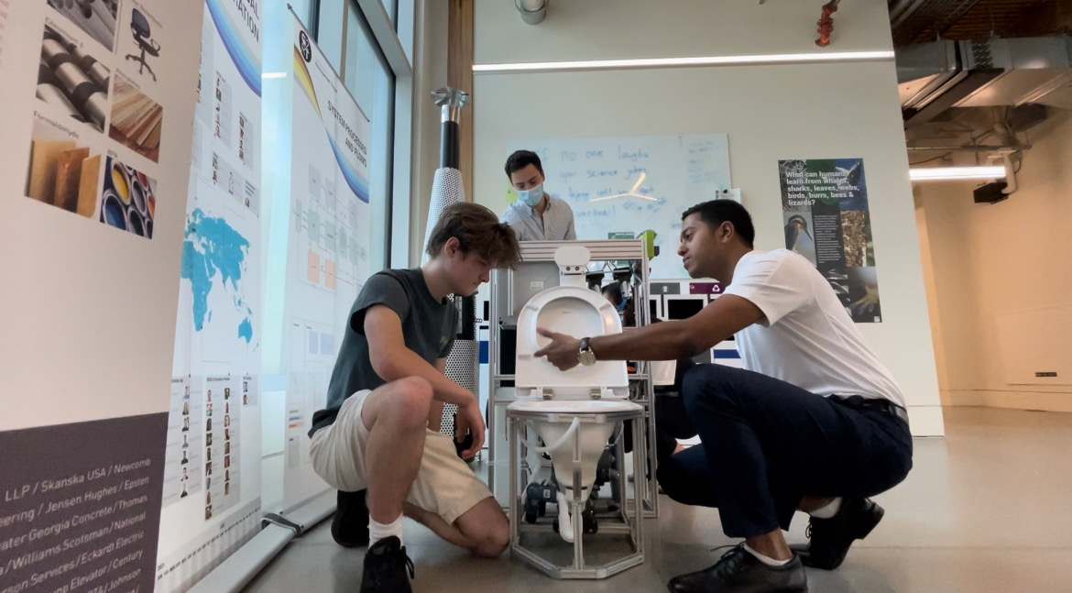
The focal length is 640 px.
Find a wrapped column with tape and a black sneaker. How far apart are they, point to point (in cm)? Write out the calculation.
Wrapped column with tape: pixel (441, 200), depth ≈ 338.6 cm
Black sneaker: pixel (743, 576), depth ≈ 147.8 cm
Difference in the image plane ≈ 152.1 cm
Depth difference = 338.6 − 147.8 = 190.8 cm
Total distance = √(difference in the image plane² + depth difference²) = √(152.1² + 190.8²) = 244.0 cm
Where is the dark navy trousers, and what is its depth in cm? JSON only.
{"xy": [779, 448], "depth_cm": 156.3}
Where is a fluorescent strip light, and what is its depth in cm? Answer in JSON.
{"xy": [688, 61], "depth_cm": 447.4}
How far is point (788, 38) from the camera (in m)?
4.493
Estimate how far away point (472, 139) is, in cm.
436.3
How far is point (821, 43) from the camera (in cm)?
444.3
